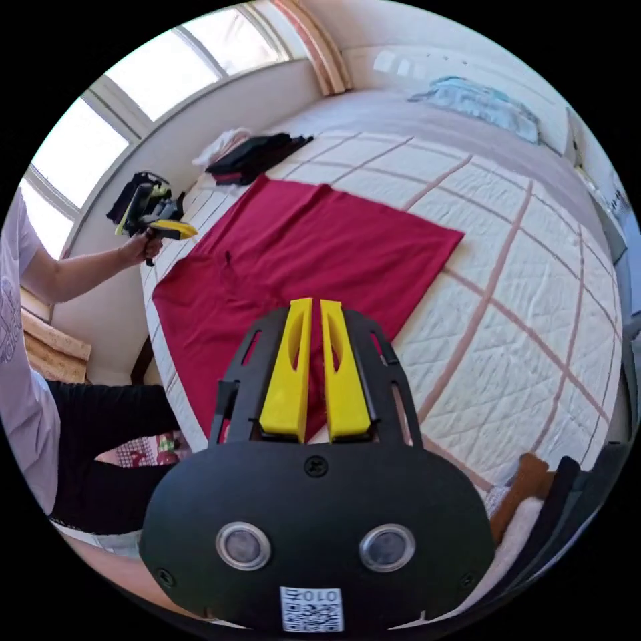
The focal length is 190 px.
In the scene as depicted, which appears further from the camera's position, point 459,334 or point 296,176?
point 296,176

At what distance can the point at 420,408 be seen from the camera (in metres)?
0.176

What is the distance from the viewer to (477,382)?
0.162m

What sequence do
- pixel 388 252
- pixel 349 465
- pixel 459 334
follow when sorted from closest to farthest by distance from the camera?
pixel 349 465 → pixel 459 334 → pixel 388 252

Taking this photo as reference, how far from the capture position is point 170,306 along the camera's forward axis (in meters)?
0.356

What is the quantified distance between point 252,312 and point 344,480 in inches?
10.63

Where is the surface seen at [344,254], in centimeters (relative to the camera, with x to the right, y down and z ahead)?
(3.3, -10.8, 26.1)

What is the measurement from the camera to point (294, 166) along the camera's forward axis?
1.366ft

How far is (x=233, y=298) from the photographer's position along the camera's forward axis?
30.2 cm

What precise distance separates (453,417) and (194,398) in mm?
382

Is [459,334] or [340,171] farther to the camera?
[340,171]

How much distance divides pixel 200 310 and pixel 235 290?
0.302 feet

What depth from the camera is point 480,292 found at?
0.187 meters

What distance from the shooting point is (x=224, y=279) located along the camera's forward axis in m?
0.327

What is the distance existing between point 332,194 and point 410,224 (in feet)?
0.563

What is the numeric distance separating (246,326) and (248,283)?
0.267 feet

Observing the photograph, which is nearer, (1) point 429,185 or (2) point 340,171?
(1) point 429,185

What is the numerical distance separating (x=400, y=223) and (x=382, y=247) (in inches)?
2.33

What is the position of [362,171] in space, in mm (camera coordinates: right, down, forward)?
(90, -342, 322)

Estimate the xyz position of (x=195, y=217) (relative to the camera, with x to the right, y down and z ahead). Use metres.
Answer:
(-0.476, -0.413, 0.535)

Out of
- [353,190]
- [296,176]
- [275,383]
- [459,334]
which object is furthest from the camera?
[296,176]

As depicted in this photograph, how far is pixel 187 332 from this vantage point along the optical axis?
1.035 feet

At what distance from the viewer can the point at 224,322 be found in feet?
0.953
